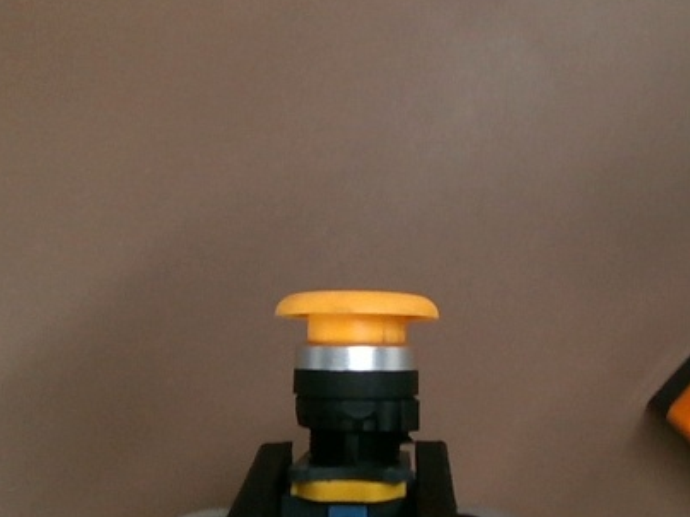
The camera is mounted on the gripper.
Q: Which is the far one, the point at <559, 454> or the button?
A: The point at <559, 454> is the more distant one.
